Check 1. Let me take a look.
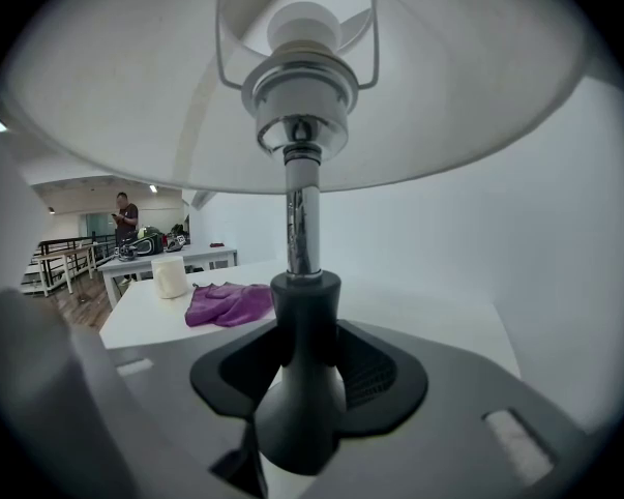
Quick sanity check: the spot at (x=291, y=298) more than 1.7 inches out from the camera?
yes
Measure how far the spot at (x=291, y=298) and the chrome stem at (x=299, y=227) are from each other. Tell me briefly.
~1.4 inches
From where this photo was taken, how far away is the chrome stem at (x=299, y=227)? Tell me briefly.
3.1 inches, roughly.
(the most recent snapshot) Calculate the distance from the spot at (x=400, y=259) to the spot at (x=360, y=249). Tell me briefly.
Approximately 4.2 inches.
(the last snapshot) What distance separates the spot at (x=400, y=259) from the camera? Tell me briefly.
Depth: 13.2 inches.
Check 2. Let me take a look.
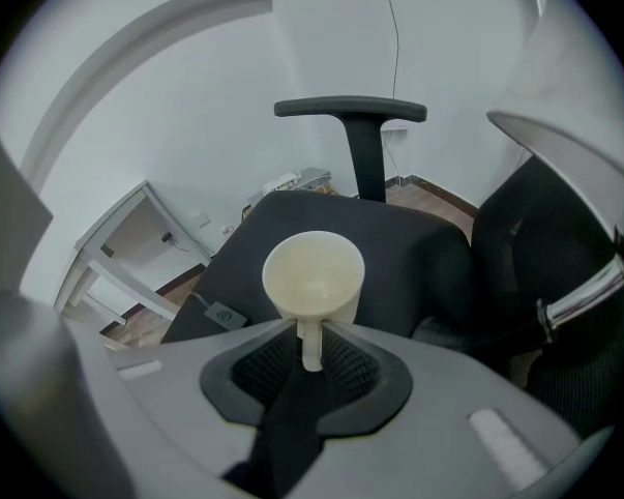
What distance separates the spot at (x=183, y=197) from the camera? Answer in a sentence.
It's roughly 27.3 inches from the lens.
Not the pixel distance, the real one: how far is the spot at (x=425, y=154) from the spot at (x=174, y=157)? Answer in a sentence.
They're about 58.4 inches apart.
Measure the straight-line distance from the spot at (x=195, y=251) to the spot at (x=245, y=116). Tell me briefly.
33.5 inches
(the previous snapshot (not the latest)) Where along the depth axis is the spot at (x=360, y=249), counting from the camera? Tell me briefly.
Roughly 16.0 inches.
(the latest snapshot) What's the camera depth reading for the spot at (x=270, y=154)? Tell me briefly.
About 29.9 inches from the camera.
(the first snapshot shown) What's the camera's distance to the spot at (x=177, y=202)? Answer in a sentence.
The depth is 142.4 inches.
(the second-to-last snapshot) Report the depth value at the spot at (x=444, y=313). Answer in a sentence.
Its depth is about 8.6 inches.
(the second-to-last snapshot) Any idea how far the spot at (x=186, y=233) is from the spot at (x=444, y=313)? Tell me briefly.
Estimated: 194.2 inches.
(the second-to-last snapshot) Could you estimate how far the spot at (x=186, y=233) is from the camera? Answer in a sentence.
It's 139.0 inches away.
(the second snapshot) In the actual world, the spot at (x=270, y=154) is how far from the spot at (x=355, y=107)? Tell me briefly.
Close to 28.5 inches.
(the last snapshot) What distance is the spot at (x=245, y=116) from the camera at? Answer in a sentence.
It's roughly 23.0 inches from the lens.
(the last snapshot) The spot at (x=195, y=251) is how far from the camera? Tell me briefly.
Depth: 34.4 inches.
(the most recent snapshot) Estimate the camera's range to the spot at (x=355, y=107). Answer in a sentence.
It's about 6.9 inches away.
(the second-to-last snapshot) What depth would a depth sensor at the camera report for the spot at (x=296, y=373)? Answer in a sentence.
I'd say 3.3 inches.
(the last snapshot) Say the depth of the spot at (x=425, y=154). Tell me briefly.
Approximately 31.7 inches.
